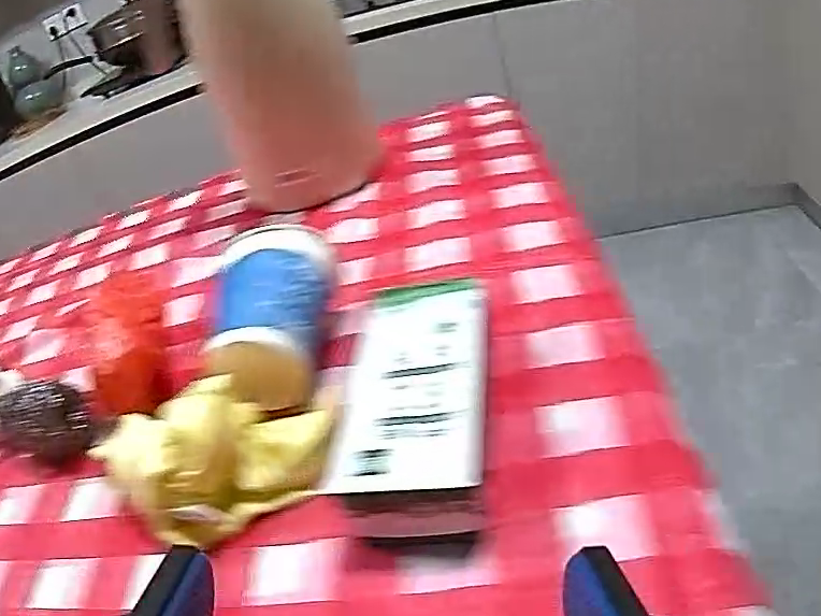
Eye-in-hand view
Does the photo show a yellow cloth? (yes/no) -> Yes.
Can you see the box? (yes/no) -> Yes.
